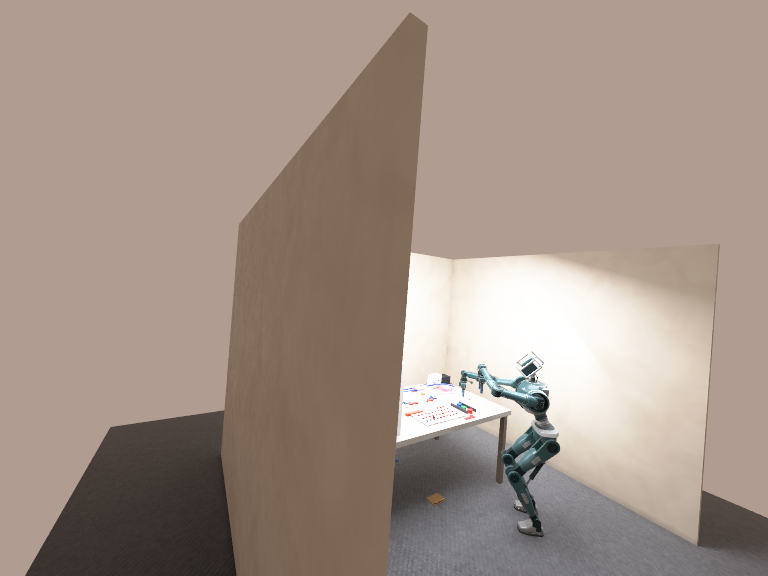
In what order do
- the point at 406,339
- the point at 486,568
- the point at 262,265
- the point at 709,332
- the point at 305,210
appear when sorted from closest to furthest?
the point at 305,210 < the point at 262,265 < the point at 486,568 < the point at 709,332 < the point at 406,339

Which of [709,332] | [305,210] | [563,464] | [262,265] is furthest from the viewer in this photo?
[563,464]

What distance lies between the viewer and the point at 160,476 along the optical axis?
2.695 m

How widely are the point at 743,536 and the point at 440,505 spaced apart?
103.78 inches

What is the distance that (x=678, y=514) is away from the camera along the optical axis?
97.02 inches

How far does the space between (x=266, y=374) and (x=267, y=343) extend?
16.0 centimetres

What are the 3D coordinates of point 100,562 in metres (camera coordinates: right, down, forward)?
(-1.846, 1.788, 1.868)

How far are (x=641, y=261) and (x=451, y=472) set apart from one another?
2.875 meters

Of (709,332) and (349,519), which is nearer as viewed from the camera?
(349,519)

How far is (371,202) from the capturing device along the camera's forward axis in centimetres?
68.7

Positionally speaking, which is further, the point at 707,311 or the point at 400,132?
the point at 707,311

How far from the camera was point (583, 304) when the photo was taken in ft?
10.409

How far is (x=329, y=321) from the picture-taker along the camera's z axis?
0.853m

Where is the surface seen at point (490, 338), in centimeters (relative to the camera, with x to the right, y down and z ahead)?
(153.6, 72.8, 413.6)

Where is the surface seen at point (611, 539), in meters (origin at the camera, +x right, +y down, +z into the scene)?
(1.875, 2.073, 2.364)

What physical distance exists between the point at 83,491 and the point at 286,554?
2.725m

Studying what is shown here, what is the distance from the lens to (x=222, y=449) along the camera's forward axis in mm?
3014

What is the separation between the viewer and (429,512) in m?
2.505

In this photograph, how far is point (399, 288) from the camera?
2.018 feet

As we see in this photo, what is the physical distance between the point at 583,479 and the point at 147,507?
4.127 m

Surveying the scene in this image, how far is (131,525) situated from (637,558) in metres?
3.856

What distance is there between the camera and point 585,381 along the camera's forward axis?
3.108 m
